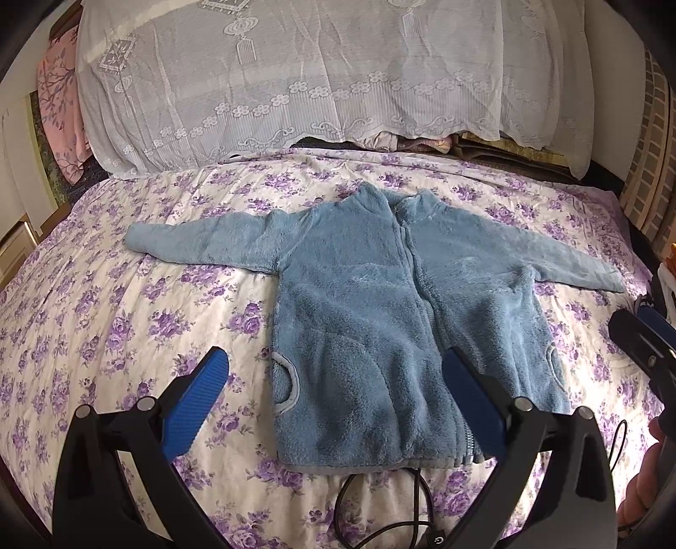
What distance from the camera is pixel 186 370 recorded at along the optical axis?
0.218 m

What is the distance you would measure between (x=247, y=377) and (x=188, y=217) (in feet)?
1.213

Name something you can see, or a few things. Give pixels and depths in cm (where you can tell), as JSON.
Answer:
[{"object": "blue fleece jacket", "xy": [380, 304], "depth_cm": 27.6}, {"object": "bed", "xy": [105, 337]}, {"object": "black cable", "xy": [416, 501]}]

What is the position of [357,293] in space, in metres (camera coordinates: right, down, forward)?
(0.025, 0.018, 0.289)

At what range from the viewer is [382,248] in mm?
354

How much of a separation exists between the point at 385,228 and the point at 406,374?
0.830ft

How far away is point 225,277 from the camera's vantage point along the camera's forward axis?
32.0cm

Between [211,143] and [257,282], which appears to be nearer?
[257,282]

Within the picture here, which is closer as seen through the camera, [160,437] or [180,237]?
[160,437]

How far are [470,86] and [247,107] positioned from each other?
60.7cm

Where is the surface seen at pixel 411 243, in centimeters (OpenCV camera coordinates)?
(11.0, -4.8, 35.9)

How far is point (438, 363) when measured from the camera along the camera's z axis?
8.15 inches

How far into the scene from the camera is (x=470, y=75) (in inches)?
17.34

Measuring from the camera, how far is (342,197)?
49.0cm

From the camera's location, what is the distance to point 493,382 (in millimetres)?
75

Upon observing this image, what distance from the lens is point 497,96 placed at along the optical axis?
17.54 inches

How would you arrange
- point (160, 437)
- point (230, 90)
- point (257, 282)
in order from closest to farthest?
1. point (160, 437)
2. point (257, 282)
3. point (230, 90)

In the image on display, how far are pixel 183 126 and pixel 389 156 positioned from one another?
0.624 meters
